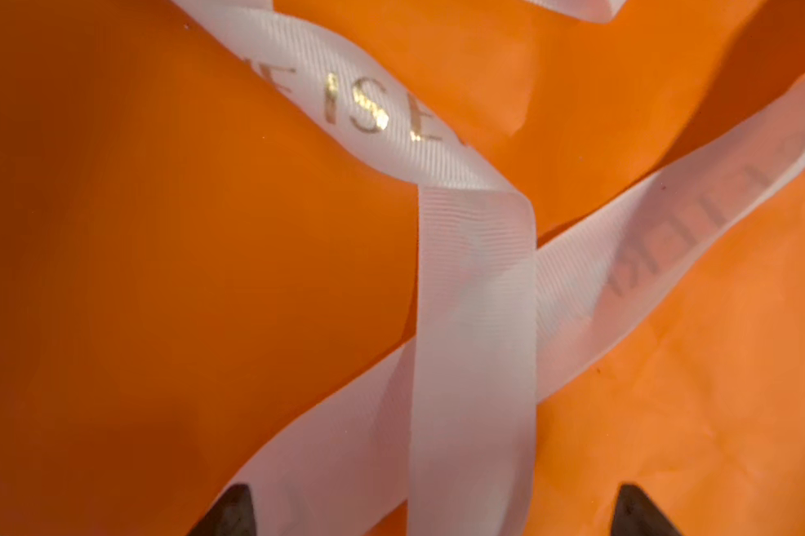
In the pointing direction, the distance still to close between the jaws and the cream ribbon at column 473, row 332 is 0.031 metres.
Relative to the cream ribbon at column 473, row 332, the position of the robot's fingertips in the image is lower.
